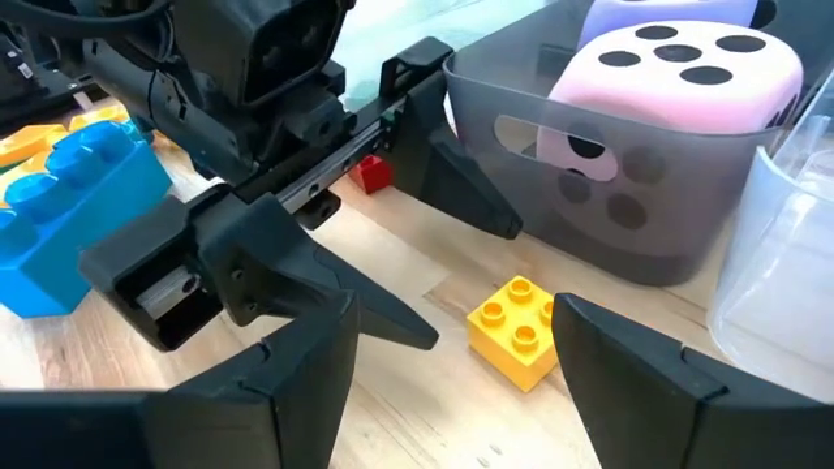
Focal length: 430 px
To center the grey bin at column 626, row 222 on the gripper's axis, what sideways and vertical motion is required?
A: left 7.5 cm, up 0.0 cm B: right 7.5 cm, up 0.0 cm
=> B
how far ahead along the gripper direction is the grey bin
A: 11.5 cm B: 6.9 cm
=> B
